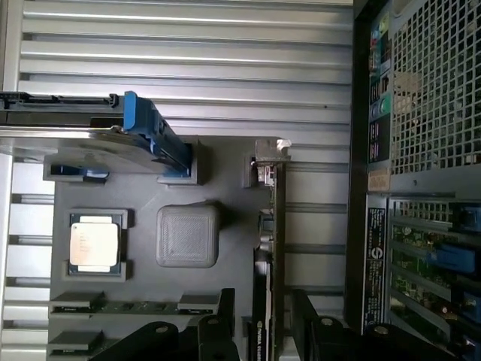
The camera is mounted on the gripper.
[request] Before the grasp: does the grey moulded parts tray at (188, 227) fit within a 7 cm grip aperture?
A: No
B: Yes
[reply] B
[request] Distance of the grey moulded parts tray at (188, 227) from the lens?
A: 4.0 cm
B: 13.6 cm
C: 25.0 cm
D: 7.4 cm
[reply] B
